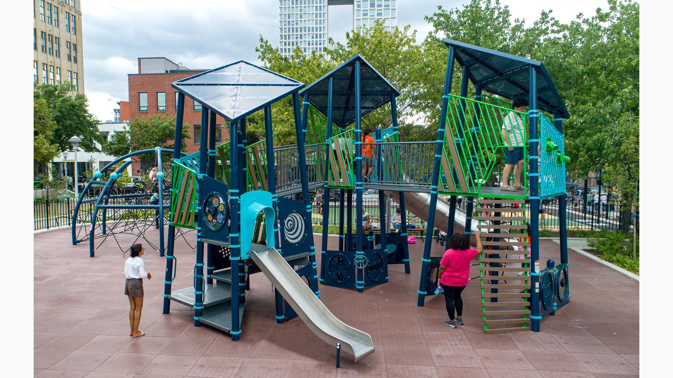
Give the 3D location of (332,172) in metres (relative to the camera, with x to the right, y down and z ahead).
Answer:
(-0.09, -0.41, 10.47)

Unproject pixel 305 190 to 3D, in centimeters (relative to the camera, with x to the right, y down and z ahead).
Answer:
(-63, 4, 861)

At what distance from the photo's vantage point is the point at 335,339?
19.9 feet

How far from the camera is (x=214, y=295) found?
809 cm

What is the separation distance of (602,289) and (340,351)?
23.0 ft

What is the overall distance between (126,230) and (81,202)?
2.22 meters

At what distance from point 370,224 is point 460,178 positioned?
7098 millimetres

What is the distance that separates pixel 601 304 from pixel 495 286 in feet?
9.92

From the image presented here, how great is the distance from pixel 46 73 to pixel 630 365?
6140cm

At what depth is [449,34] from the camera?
18.4 metres

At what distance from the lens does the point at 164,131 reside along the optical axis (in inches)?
1419

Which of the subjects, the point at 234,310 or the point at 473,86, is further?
the point at 473,86

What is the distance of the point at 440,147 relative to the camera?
27.5 ft

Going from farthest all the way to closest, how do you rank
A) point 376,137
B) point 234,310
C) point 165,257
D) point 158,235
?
point 158,235 > point 165,257 > point 376,137 > point 234,310

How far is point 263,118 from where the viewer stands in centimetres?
2288

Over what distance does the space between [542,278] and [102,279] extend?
9.94 meters

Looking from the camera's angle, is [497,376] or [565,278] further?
[565,278]

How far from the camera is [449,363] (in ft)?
19.8

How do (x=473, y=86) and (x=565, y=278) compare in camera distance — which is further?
(x=473, y=86)

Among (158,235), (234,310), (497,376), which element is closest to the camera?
(497,376)

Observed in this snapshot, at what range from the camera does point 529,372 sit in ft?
19.0

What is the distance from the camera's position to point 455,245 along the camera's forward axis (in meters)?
7.12

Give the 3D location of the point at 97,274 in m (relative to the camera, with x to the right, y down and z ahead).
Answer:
(-6.17, 2.20, 10.95)
